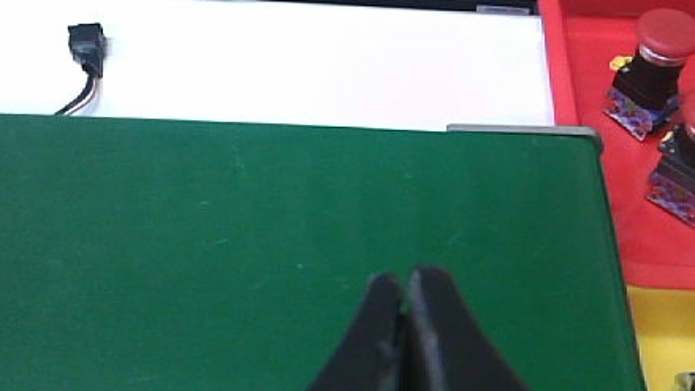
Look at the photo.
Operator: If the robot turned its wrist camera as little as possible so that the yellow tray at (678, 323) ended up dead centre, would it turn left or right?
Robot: right
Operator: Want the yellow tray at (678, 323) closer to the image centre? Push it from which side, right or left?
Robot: right
